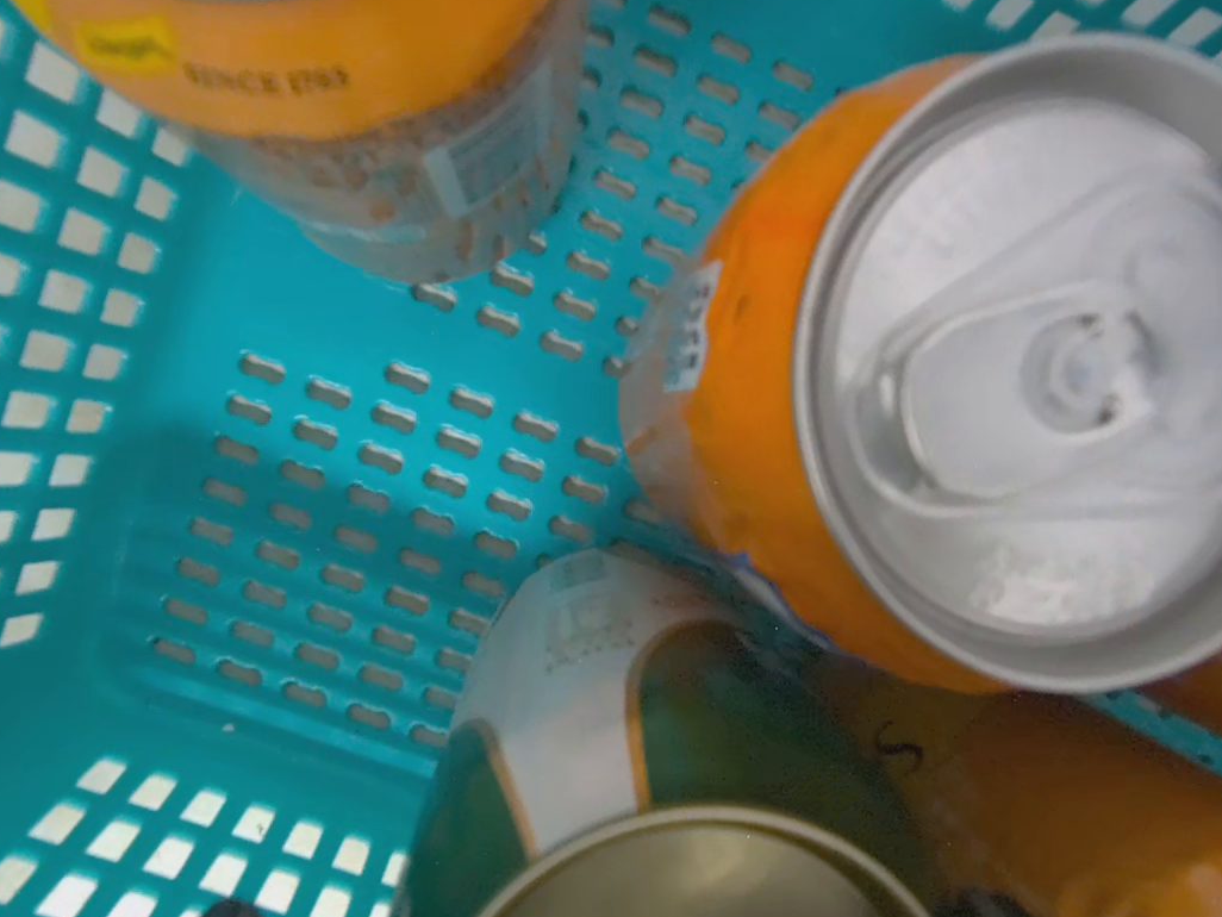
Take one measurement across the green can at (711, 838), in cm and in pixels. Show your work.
Real size ≈ 5.7 cm
Edge pixels: (416, 838), (917, 838)
Size in the image = 917 - 416 = 501 px
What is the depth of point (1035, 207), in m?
0.074
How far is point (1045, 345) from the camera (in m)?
0.073
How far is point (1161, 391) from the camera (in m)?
0.074
